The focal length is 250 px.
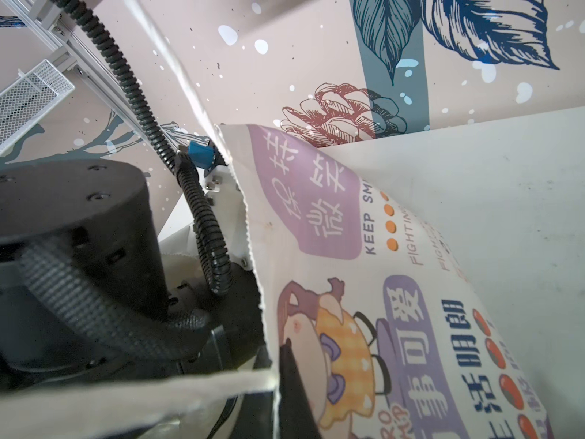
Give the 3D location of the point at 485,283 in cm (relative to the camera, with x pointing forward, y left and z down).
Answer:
(28.2, -20.7, 6.5)

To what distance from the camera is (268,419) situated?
63 mm

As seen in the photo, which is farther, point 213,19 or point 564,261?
point 213,19

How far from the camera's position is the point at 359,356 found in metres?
0.11

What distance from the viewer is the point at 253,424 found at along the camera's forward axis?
0.06 meters

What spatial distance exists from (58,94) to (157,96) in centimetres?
19.1

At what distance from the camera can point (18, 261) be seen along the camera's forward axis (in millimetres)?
56

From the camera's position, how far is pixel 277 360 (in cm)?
7.9

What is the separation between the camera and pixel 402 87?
0.41 meters

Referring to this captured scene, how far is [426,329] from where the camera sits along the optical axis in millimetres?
143

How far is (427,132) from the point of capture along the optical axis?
1.398ft

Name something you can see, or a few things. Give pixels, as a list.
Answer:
- paper bag [362,266]

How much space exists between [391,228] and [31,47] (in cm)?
72.6

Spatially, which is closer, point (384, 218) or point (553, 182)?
point (384, 218)

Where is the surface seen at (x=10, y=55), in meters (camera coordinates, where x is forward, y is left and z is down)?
(0.424, 0.536, -0.292)

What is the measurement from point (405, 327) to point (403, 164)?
1.080 ft

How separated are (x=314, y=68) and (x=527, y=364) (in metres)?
0.44

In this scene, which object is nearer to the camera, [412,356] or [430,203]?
[412,356]
